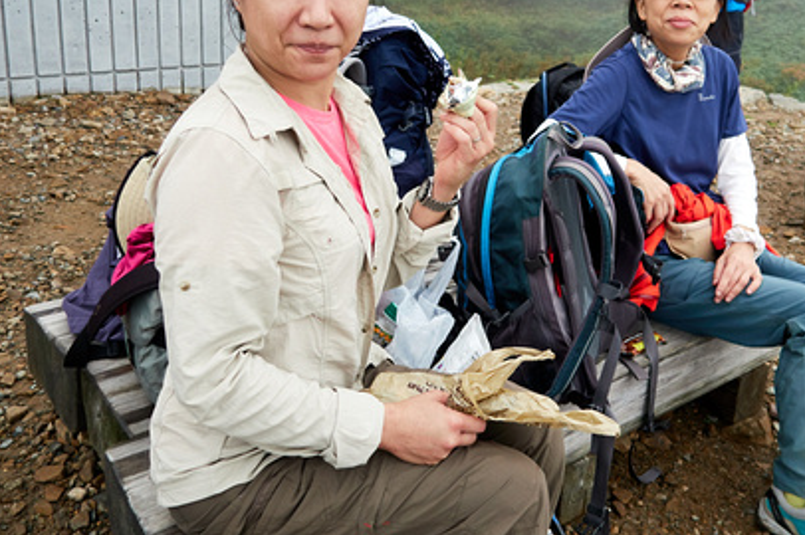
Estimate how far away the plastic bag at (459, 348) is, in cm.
209.8
